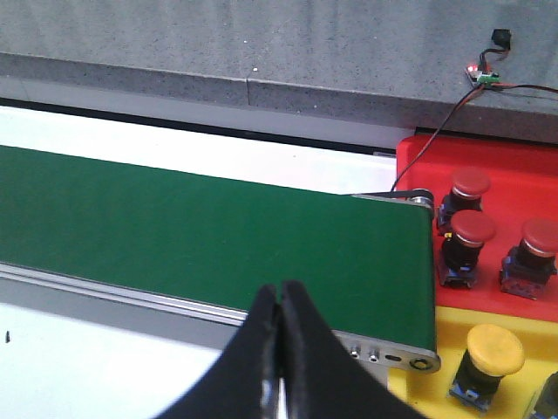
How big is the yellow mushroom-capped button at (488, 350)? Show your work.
Actual size ≈ 3.7 cm
Edge pixels: (470, 355), (521, 342)
Size in the image = sqrt((521 - 470)^2 + (355 - 342)^2) = 53 px
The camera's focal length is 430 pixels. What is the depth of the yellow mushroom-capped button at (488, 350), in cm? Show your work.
Depth = focal length * actual size / size in the image = 430 * 3.7 / 53 = 30.0 cm
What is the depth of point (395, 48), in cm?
60.4
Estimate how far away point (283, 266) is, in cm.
36.5
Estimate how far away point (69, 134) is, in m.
0.63
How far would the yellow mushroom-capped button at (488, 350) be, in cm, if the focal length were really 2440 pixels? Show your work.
Depth = focal length * actual size / size in the image = 2440 * 3.7 / 53 = 170.3 cm
